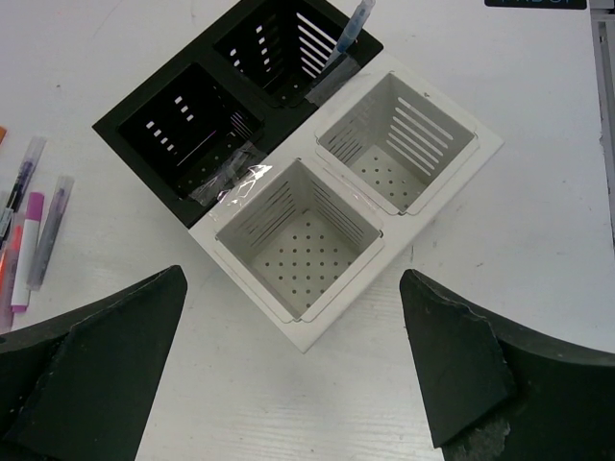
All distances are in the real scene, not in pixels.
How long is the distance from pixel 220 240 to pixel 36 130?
0.322 metres

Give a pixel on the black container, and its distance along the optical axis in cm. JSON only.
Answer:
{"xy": [183, 120], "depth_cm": 30.8}

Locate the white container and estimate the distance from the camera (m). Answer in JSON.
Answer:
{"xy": [453, 192], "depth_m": 0.237}

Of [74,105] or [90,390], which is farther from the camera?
[74,105]

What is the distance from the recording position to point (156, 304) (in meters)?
0.124

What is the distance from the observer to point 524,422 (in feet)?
0.222

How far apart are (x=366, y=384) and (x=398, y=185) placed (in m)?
0.182

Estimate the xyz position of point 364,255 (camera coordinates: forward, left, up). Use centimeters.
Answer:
(22.9, -3.5, -1.2)

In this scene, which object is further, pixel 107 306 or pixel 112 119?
pixel 112 119

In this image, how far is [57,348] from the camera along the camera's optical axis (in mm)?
75

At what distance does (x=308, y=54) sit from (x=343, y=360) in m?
0.276

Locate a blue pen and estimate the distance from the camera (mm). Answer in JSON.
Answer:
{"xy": [351, 29], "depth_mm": 249}

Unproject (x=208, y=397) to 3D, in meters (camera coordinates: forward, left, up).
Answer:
(0.339, 0.090, -0.146)

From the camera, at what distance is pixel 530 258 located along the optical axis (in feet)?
1.155

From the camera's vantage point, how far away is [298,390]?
0.336m

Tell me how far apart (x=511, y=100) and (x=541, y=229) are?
141 millimetres

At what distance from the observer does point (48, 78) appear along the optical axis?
0.429m

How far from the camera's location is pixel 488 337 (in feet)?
0.272

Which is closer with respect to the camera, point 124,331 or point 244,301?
point 124,331

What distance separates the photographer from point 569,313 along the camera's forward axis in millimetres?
338
